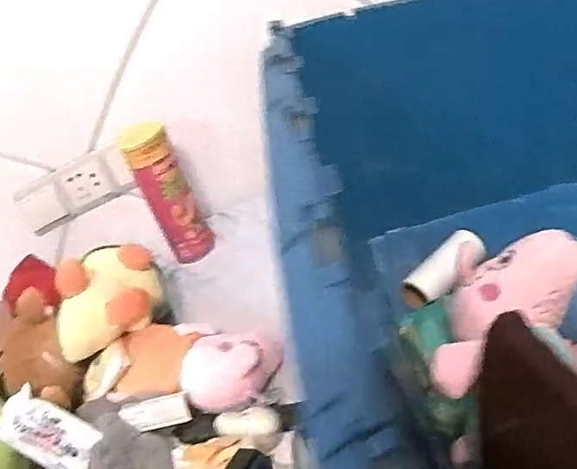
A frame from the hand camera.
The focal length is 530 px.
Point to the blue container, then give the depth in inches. (527,185), 25.7 in
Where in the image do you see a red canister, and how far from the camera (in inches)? (171,193), 28.1 in
